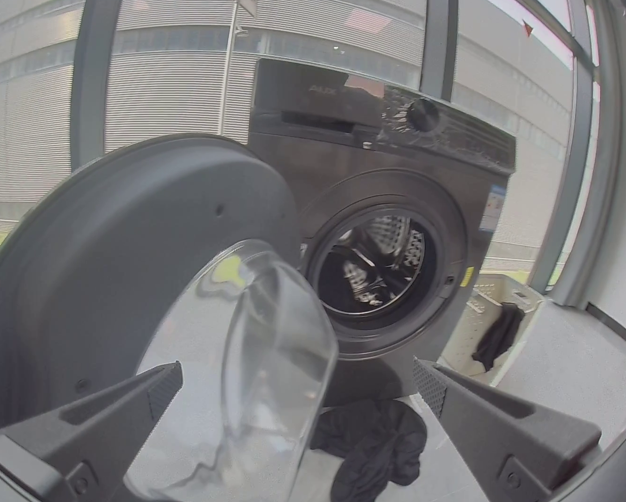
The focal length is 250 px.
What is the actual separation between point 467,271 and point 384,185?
1.082ft

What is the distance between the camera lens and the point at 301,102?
1.110ft

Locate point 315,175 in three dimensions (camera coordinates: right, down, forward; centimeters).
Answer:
(0.6, -12.6, 39.8)

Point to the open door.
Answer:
(122, 286)

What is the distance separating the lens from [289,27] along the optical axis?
74.7cm

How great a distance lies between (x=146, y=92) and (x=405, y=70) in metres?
1.119

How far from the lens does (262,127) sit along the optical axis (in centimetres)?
34.9

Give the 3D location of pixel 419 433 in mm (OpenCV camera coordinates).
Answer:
(330, 546, 613)

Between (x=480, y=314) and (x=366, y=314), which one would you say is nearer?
(x=366, y=314)

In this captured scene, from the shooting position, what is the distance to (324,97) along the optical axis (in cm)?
34.4

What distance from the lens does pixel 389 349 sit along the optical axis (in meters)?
0.613

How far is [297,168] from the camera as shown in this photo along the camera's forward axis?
388 millimetres

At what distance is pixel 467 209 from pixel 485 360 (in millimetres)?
586

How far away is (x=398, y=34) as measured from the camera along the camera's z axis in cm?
84.0

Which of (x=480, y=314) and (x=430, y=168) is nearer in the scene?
(x=430, y=168)

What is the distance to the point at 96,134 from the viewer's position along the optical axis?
28.44 inches

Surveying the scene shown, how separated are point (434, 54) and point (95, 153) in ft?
5.030

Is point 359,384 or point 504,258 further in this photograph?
point 504,258
